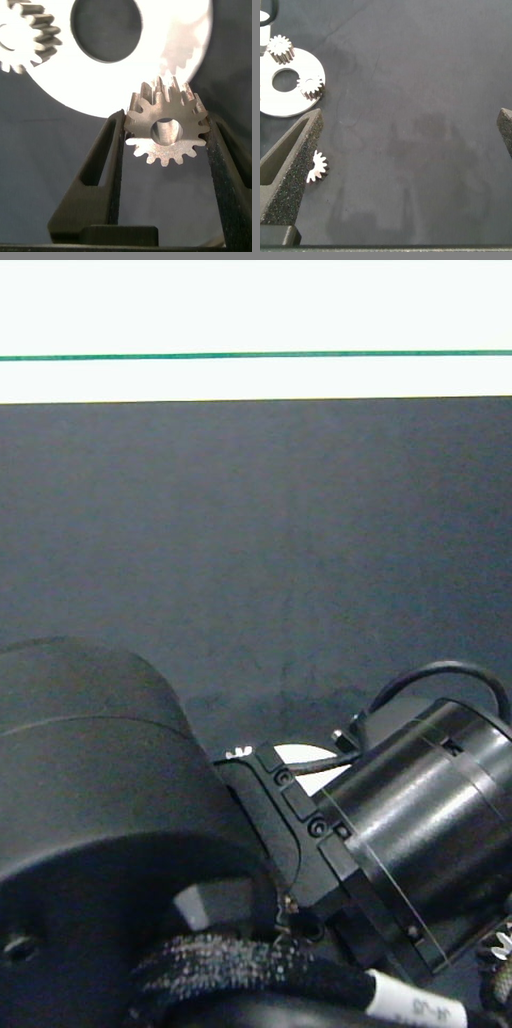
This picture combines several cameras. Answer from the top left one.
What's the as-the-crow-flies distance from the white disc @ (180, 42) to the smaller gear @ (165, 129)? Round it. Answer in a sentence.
Going straight from the white disc @ (180, 42) to the smaller gear @ (165, 129) covers 7 cm.
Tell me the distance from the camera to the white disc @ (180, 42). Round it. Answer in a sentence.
The white disc @ (180, 42) lies at roughly 16 cm from the camera.
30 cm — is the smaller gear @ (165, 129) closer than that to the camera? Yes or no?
Yes.
